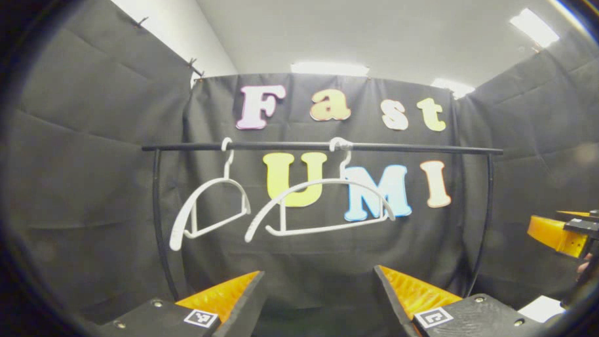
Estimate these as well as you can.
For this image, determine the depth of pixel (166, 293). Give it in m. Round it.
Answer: 0.67 m
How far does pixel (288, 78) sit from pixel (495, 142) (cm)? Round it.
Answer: 142 cm
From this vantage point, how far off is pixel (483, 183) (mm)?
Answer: 845 mm
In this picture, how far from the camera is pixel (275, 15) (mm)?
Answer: 2270 mm
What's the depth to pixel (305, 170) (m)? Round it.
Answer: 1.13 m
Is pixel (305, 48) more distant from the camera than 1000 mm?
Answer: yep
